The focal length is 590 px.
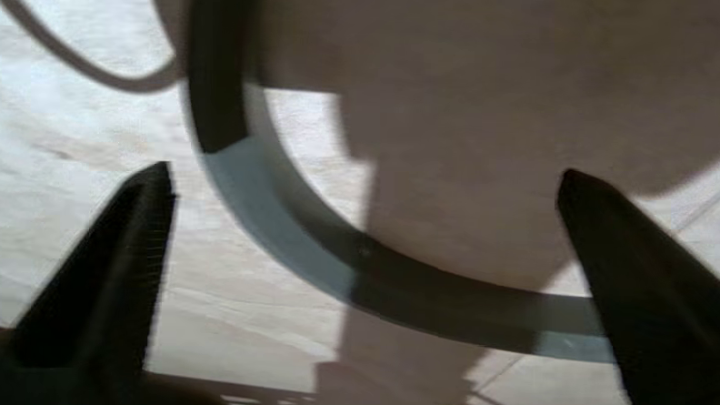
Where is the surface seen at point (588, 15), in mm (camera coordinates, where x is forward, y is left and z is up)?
(116, -44, 36)

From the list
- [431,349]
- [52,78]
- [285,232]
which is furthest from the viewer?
[431,349]

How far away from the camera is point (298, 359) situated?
1.208ft

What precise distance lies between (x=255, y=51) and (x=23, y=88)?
70 millimetres

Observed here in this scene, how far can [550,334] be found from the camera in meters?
0.239

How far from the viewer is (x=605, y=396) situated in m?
0.381

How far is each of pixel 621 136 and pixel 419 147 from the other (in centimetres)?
5.0

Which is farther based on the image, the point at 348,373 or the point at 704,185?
the point at 348,373

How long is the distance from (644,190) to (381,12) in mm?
97

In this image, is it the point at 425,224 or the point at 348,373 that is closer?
the point at 425,224

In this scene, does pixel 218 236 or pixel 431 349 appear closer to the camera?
pixel 218 236

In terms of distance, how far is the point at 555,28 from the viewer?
4.73 inches

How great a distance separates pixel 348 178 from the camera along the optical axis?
0.178m

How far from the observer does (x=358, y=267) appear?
0.211 meters

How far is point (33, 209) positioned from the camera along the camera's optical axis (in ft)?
0.699

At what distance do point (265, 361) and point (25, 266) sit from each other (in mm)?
167

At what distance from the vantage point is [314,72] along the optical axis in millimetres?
137

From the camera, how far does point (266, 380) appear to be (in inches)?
16.72

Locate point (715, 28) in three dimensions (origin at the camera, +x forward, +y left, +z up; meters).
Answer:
(0.118, -0.069, 0.034)

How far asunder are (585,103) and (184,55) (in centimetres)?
9.5

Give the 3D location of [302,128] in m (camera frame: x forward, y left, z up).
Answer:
(0.157, 0.016, 0.020)

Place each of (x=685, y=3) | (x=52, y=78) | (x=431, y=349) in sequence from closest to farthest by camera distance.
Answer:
(x=685, y=3) < (x=52, y=78) < (x=431, y=349)

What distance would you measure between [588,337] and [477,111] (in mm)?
136
